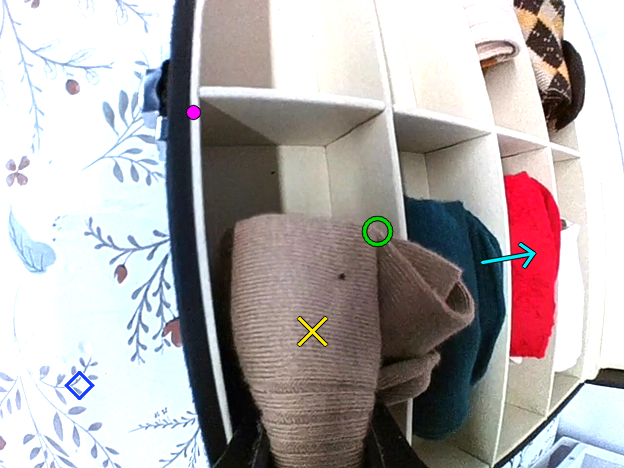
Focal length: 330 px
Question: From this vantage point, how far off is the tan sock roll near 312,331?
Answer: 7.4 centimeters

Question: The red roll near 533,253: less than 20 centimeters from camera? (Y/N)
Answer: Y

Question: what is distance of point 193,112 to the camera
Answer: 7.3 centimeters

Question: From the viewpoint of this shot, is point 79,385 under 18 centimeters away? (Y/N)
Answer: Y

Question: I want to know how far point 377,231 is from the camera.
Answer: 9.0 centimeters

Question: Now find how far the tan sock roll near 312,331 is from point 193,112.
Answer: 5.9 centimeters

